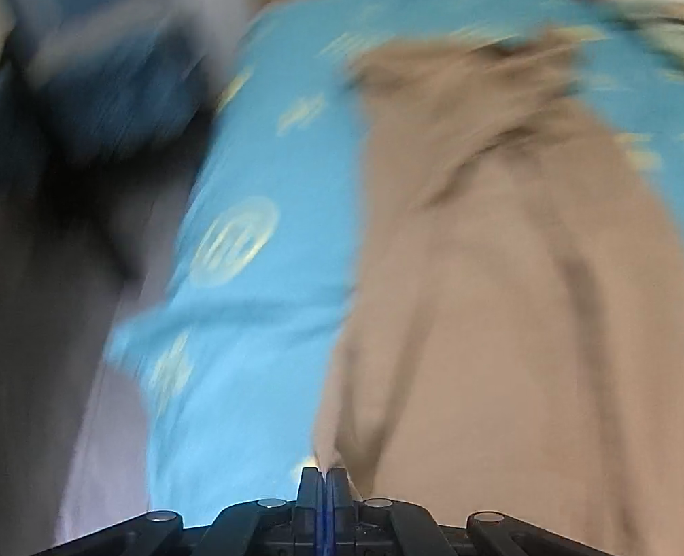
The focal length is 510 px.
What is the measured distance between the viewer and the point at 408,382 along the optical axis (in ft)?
0.882

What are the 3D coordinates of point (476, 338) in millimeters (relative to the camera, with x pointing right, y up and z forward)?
(77, -33, 282)

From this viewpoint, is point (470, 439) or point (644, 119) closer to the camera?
point (470, 439)

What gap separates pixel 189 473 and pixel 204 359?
0.083m

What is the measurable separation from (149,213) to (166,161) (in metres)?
0.216

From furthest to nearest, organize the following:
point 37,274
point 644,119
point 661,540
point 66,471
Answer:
point 37,274 > point 66,471 > point 644,119 > point 661,540

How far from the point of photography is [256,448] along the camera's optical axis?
26.6 cm

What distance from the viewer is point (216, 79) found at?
1337mm

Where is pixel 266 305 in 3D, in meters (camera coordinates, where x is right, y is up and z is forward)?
(-0.051, -0.018, 0.338)

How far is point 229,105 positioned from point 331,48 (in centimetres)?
17.2

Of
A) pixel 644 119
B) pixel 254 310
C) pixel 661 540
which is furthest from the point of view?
pixel 644 119

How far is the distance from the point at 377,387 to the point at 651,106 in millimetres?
534

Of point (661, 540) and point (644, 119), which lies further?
point (644, 119)

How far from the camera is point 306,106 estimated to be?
0.556 meters

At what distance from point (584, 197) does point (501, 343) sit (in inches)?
6.24

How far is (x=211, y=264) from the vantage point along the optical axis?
400 mm

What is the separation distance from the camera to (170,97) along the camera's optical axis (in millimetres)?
947

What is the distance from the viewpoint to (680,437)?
0.670ft

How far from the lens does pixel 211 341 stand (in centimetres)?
33.5

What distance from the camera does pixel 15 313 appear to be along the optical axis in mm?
975

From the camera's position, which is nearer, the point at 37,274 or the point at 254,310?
the point at 254,310

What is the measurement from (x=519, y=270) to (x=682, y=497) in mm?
174

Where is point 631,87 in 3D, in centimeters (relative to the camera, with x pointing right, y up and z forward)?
(37.9, 26.8, 56.1)
